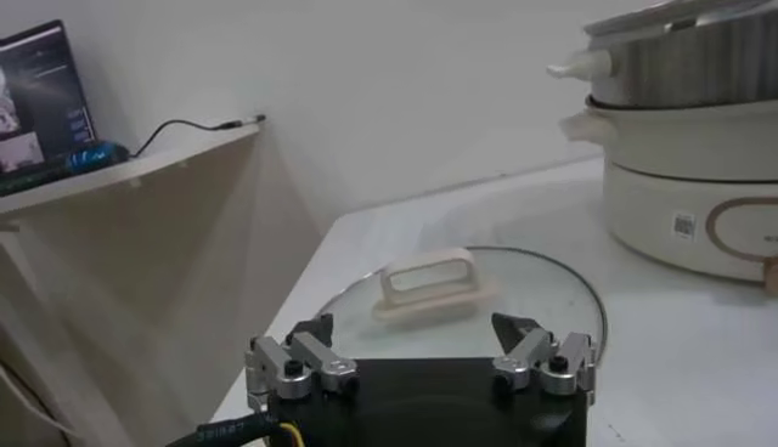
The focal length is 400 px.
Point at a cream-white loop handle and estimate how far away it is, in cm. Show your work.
Position in the image: (433, 290)
Edges: (424, 253), (433, 299)
Size in pixels = √((433 - 424)² + (299 - 253)²) = 47 px
Real size ≈ 4.2 cm
Depth = focal length · real size / size in pixels = 400 · 4.2 / 47 = 35.7 cm
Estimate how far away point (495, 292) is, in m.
0.349
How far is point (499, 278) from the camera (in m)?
0.419
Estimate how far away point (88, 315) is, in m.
0.944
